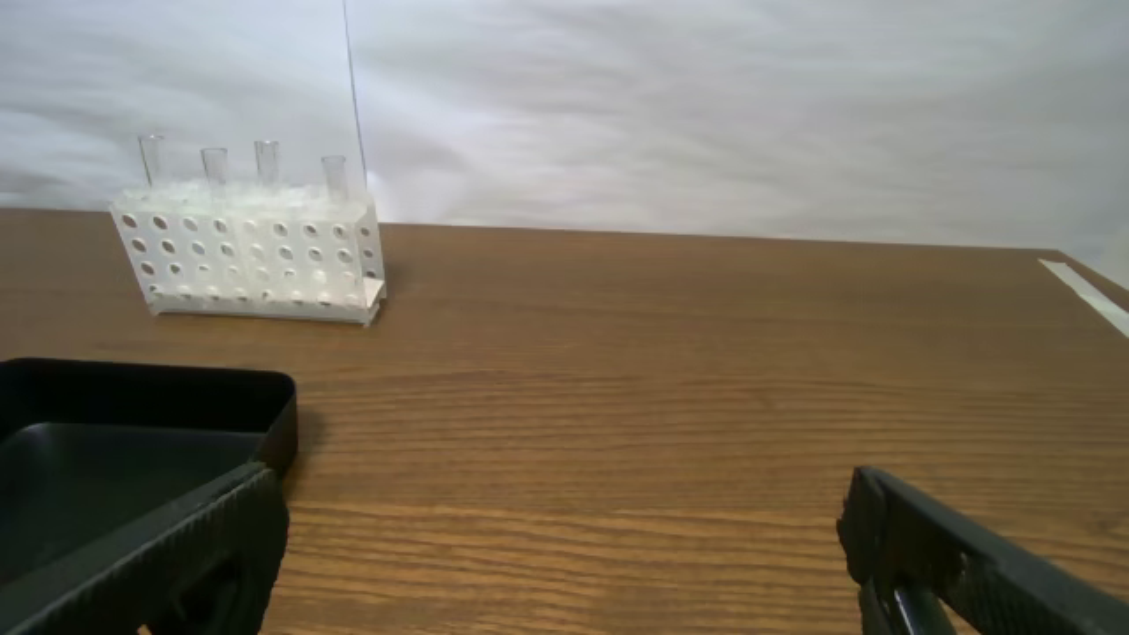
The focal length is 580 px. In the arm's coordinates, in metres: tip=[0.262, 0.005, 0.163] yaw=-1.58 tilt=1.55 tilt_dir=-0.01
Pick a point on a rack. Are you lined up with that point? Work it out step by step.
Rack: at (247, 256)
Spot straight below the gripper: below the image
Error right in the image ≈ -0.228 m
Error up in the image ≈ 0.308 m
Image right, in the arm's axes = (cos(yaw), sin(yaw)) = (cos(-1.58), sin(-1.58)) = (-0.009, -1.000)
Image up, in the arm's axes = (-sin(yaw), cos(yaw)) = (1.000, -0.009)
Move = error right * image right + error up * image up = -0.228 * (-0.009, -1.000) + 0.308 * (1.000, -0.009) = (0.310, 0.225) m
Goal = tip + move = (0.262, 0.005) + (0.310, 0.225) = (0.572, 0.230) m
Length of the move = sqrt(0.310^2 + 0.225^2) = 0.383 m
Lined up (within 0.02 m)? 0.383 >= 0.02, so no
